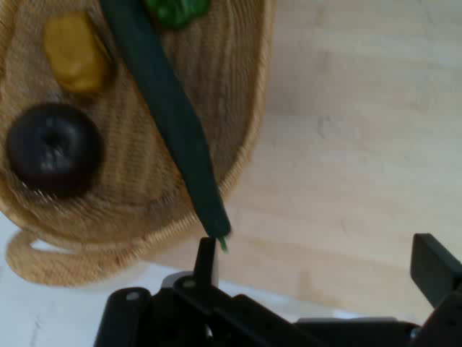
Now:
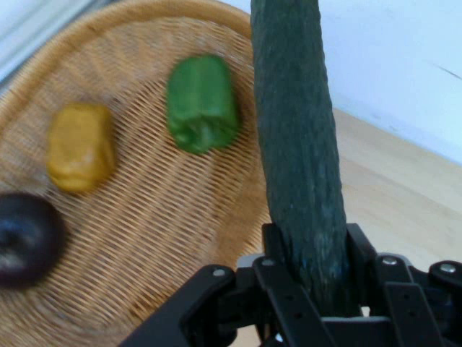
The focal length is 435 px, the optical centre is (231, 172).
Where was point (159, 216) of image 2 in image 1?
hidden
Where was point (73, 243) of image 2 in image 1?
[105, 140]
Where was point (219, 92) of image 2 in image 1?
out of view
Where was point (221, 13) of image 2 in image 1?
out of view
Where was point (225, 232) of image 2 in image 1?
[234, 84]
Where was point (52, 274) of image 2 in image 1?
[99, 172]
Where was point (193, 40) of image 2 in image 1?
out of view
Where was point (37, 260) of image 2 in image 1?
[82, 152]
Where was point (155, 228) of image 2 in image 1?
hidden
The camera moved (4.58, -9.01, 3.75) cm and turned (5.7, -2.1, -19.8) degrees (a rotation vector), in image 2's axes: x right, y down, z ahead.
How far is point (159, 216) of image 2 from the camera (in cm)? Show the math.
Match in image 1: hidden, so can't triangulate
Depth by eye ≈ 40.9 cm
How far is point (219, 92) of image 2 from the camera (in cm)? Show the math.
Match in image 1: out of view, so can't triangulate
Depth by eye ≈ 37.8 cm
